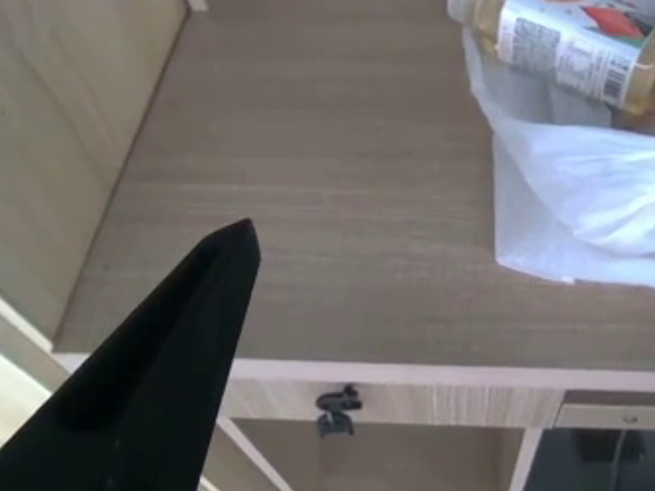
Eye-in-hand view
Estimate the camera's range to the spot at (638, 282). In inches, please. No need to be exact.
approximately 13 in
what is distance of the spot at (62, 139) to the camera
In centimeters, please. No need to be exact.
approximately 43 cm
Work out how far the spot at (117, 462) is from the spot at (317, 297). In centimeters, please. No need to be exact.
approximately 32 cm
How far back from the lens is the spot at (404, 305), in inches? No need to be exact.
approximately 16 in
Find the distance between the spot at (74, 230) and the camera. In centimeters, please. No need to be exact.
approximately 44 cm
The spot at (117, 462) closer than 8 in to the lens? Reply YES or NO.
YES
